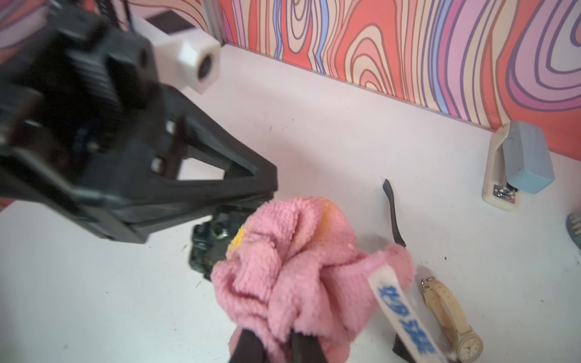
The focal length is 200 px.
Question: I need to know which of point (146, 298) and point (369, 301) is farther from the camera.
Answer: point (146, 298)

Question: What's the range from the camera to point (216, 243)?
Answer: 0.115m

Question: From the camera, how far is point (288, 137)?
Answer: 0.409m

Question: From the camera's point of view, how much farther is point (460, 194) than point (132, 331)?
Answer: 0.073m

